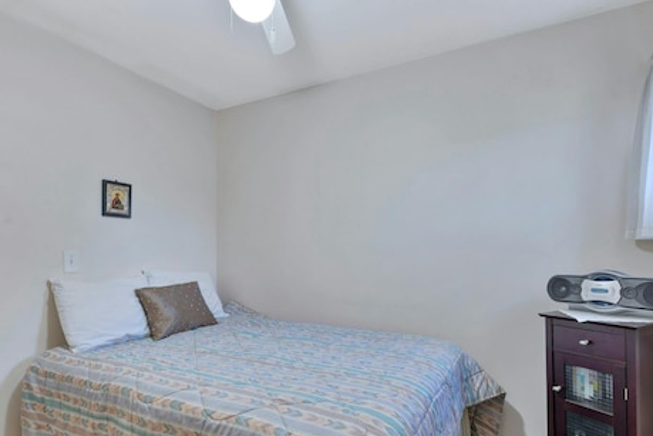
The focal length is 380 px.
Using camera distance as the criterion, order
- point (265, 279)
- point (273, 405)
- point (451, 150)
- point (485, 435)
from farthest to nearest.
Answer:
1. point (265, 279)
2. point (451, 150)
3. point (485, 435)
4. point (273, 405)

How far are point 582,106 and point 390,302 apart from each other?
1.57 meters

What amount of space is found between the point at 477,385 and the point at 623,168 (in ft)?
4.52

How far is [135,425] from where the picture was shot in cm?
137

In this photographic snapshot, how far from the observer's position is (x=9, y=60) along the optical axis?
2.05 m

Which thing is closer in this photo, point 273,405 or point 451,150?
point 273,405

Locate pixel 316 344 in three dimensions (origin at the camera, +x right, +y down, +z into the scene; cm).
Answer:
(-6, 71, 208)

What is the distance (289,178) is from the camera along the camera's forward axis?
3067 millimetres

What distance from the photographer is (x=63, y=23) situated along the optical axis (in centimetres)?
219

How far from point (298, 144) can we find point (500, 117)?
1.43m

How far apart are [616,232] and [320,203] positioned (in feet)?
5.87

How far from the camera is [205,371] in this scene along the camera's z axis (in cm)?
158

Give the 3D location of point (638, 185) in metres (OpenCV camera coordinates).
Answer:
(1.52, -0.15, 1.95)

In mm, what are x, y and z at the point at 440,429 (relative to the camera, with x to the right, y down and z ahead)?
(435, 815, 1423)

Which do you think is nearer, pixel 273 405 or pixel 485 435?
pixel 273 405

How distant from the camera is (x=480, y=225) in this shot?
237 centimetres

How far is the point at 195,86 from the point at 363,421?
8.94 feet

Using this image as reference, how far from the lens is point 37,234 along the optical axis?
2063 millimetres

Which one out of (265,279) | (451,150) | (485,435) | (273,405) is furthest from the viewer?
(265,279)

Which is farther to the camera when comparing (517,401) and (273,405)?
(517,401)

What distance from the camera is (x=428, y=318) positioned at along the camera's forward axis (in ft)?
8.02

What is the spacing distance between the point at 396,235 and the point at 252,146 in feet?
4.81

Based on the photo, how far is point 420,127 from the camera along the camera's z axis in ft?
8.53
